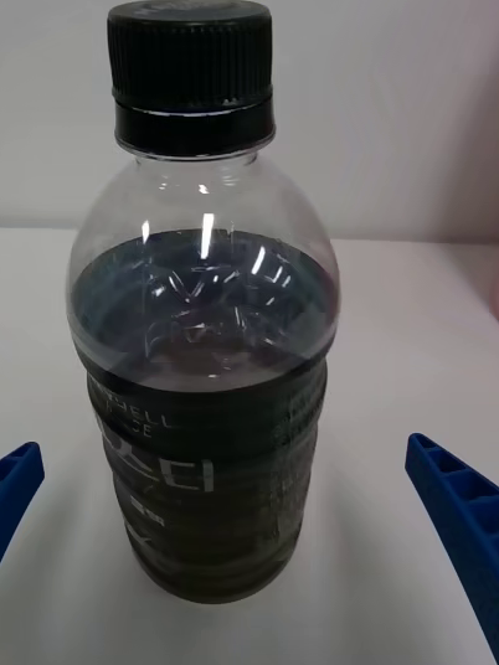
> depth from camera for pixel (286, 155)
Use cm. Leave out the unit.
35.6
> depth from camera for pixel (410, 570)
Use cm. Leave out the unit.
19.5
> depth from camera for pixel (71, 352)
Use cm. Leave out the unit.
28.7
> depth from camera for pixel (174, 222)
Use cm. Leave out the unit.
9.6
> depth from camera for pixel (252, 39)
Use cm. Leave out the unit.
8.0
